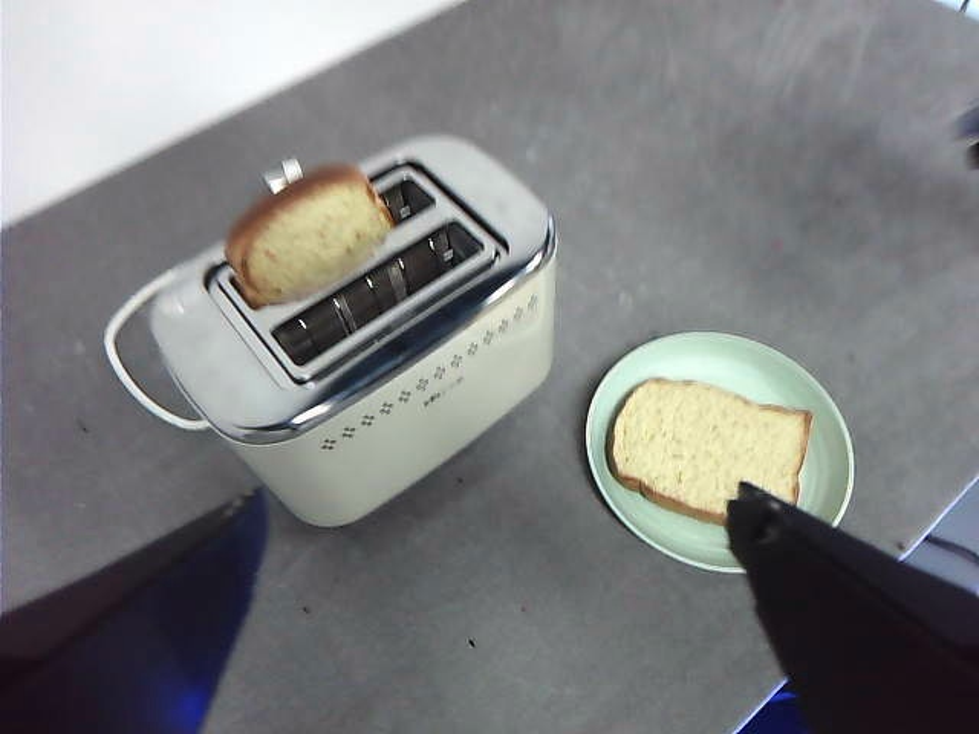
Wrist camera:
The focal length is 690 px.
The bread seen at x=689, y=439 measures 14 cm across.
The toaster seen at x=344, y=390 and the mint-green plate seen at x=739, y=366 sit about 35 cm from each other.
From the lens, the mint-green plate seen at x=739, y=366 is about 59 cm away.
